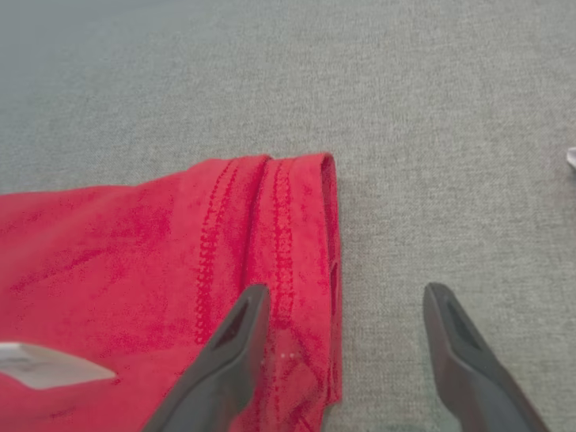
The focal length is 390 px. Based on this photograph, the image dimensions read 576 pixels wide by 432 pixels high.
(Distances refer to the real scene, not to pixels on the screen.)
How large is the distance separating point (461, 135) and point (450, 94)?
0.025 meters

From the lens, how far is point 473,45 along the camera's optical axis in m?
0.181

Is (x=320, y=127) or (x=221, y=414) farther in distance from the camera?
(x=320, y=127)

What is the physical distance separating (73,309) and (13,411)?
35 millimetres

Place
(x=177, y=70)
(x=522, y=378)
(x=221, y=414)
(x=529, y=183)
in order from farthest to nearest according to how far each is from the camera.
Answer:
(x=177, y=70) → (x=529, y=183) → (x=522, y=378) → (x=221, y=414)

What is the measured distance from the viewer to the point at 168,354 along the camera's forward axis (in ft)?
0.393

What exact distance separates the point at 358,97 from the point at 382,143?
31 mm

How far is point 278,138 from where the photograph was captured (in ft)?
0.591

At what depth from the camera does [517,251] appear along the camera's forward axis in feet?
0.395

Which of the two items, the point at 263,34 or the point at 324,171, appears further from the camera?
the point at 263,34

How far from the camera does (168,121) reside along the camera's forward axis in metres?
0.209

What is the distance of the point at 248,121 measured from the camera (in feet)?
0.630

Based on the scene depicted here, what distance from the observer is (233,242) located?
0.125 meters

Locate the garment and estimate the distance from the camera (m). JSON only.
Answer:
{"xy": [69, 259], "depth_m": 0.155}

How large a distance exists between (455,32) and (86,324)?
7.98 inches

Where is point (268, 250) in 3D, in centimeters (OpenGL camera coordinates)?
(-0.6, -1.1, -12.2)

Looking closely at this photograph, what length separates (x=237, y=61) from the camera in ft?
0.737

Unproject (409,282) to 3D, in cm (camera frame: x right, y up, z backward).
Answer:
(4.1, -2.2, -12.6)
